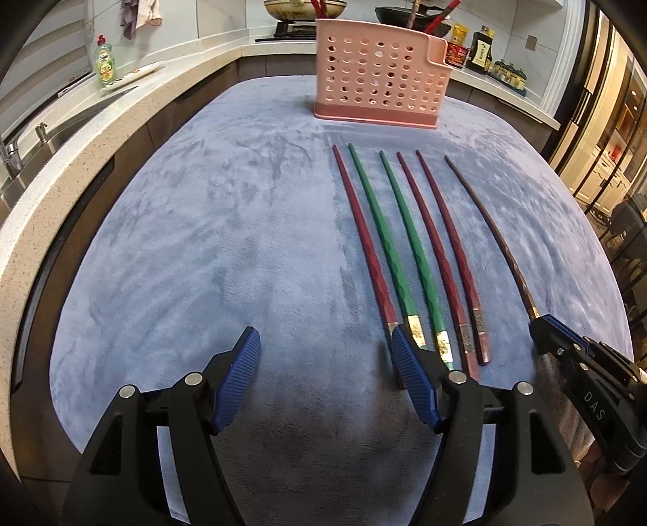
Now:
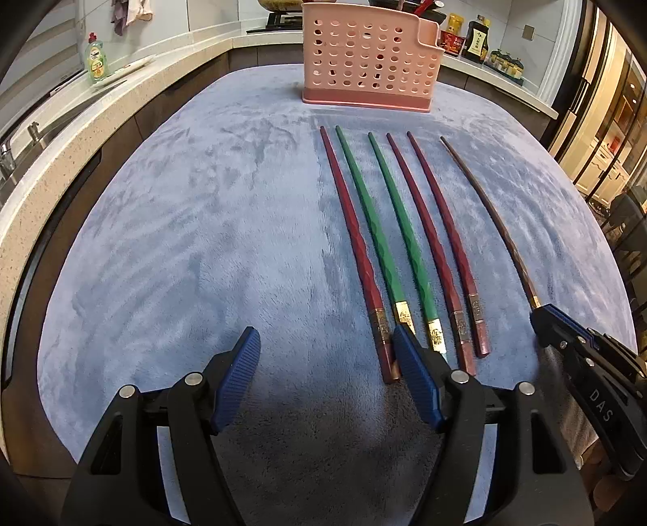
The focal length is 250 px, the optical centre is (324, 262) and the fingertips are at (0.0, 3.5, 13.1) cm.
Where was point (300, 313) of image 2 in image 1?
[321, 326]
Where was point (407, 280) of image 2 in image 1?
[417, 295]
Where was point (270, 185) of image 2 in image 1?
[289, 201]
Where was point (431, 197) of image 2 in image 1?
[439, 216]
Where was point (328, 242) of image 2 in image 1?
[346, 259]
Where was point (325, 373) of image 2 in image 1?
[345, 380]
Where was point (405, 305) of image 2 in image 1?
[417, 319]
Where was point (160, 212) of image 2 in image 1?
[180, 224]
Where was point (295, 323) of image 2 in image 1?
[317, 335]
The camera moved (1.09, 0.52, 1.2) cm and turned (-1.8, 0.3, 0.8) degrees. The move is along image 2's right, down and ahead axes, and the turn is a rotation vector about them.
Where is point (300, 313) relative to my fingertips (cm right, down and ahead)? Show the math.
Same point in image 1: (321, 326)
Lens distortion: small
Without the rotation = (321, 326) rotated by (1.8, -0.3, -0.8) degrees = (321, 318)
Shift in x = 321 - 300 = 21 px
Pixels from centre = 321 - 324 = -3 px
Depth = (focal length * move right - pixels from centre * move ahead) / shift = (250 * 1.09 - (-3) * 1.2) / 21 = (272.5 - (-3.6)) / 21 = 276.1 / 21 = 13.1 cm
Right of the camera = (x - centre x) * depth / focal length = (300 - 324) * 13.1 / 250 = -1.3 cm
Down from the camera = (y - centre y) * depth / focal length = (313 - 262) * 13.1 / 250 = 2.7 cm
From the fingertips = (right, down, depth) - fingertips = (-1.3, 2.7, 13.1) - (0.0, 3.5, 13.1) = (-1.3, -0.8, 0.0) cm
Would the fingertips close on that exact spot? yes
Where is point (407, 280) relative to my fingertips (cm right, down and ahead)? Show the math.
Same point in image 1: (417, 295)
Lens distortion: small
Without the rotation = (417, 295) rotated by (1.8, -0.3, -0.8) degrees = (416, 286)
Shift in x = 416 - 407 = 9 px, too small to triangulate
Depth ~ 14.3 cm
Right of the camera ~ 4.9 cm
Down from the camera ~ 1.1 cm
From the fingertips = (right, down, depth) - fingertips = (4.9, 1.1, 14.3) - (0.0, 3.5, 13.1) = (4.9, -2.4, 1.2) cm
Would the fingertips close on that exact spot? no
